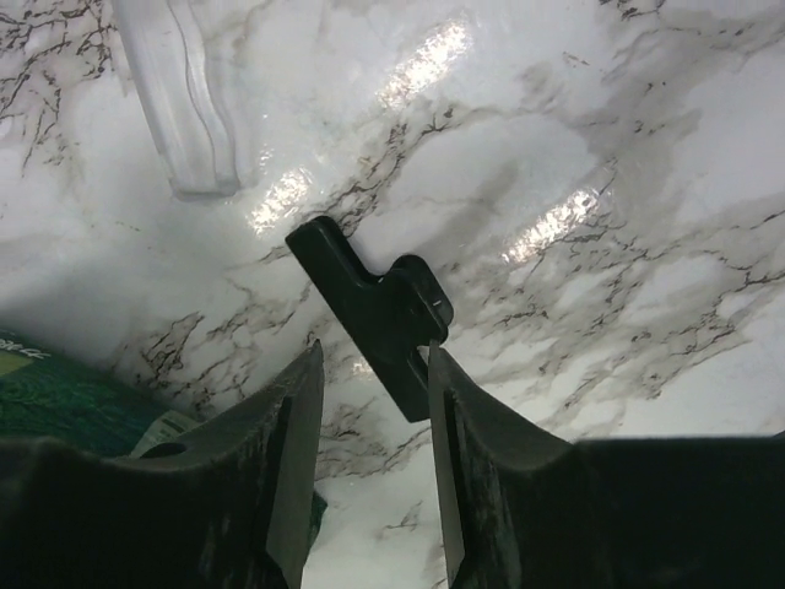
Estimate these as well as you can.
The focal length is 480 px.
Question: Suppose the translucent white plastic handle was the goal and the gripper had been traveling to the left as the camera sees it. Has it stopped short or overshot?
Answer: Stopped short

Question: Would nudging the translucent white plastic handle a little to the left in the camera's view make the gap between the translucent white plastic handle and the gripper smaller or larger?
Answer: Larger

